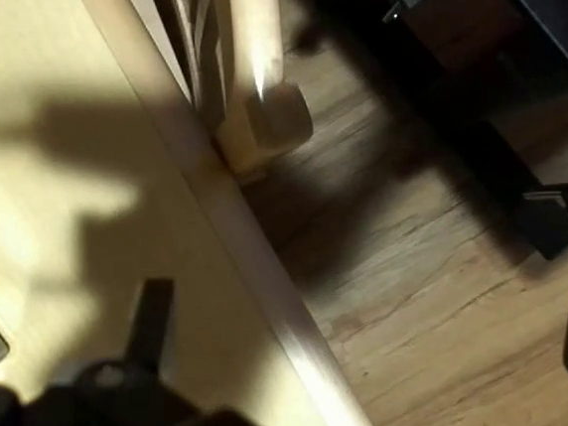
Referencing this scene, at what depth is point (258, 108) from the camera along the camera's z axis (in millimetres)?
375

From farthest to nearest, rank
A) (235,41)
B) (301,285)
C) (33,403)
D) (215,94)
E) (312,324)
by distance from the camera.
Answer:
1. (301,285)
2. (312,324)
3. (215,94)
4. (235,41)
5. (33,403)

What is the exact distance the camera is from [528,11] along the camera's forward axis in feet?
1.576

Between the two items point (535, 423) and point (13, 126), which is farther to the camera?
point (535, 423)

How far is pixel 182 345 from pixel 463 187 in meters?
0.832

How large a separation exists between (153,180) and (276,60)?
0.135 meters

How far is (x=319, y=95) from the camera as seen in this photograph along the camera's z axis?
3.955ft

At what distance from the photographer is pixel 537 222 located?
118.8 cm

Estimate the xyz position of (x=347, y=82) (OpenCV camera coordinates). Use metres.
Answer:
(0.101, -0.213, 1.206)

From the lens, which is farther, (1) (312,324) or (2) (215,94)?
(1) (312,324)

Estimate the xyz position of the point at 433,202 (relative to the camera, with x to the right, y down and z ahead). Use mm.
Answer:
(243, -17, 1216)

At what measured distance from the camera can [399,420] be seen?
122.6 centimetres

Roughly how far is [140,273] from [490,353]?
890 mm

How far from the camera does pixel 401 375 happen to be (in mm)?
1224

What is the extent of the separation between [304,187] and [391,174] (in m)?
0.144

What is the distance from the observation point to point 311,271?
121.6cm

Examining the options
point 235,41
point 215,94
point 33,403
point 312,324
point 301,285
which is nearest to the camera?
point 33,403

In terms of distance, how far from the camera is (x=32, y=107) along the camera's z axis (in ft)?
1.521

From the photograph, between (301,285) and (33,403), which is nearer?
(33,403)

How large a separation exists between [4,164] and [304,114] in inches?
8.31

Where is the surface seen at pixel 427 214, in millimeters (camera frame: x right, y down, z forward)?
(233, 4, 1216)

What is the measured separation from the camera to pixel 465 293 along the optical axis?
1.223 metres

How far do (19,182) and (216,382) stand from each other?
7.29 inches
